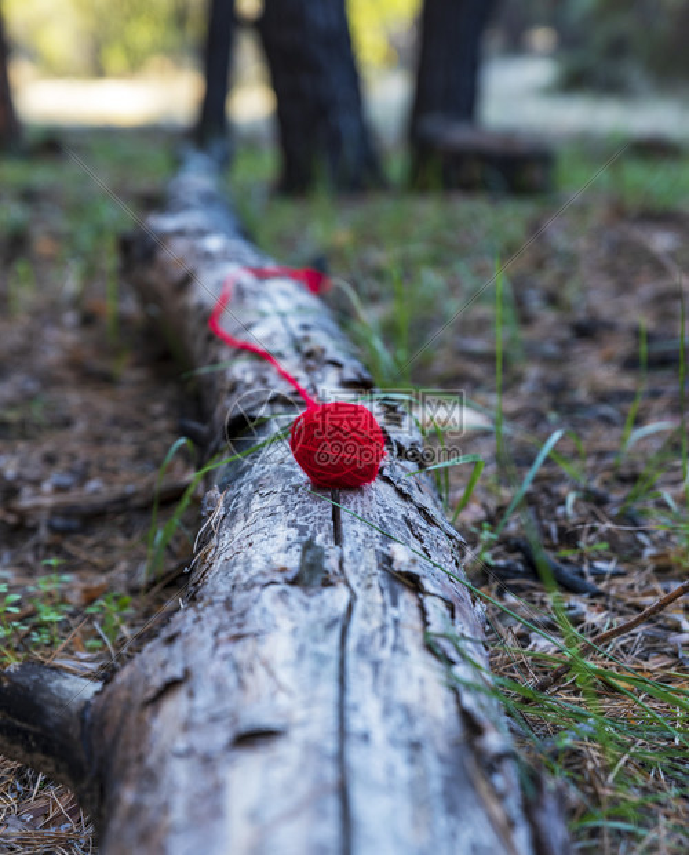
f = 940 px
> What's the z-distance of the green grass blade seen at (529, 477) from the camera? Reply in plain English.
Somewhere near 50.7 centimetres.
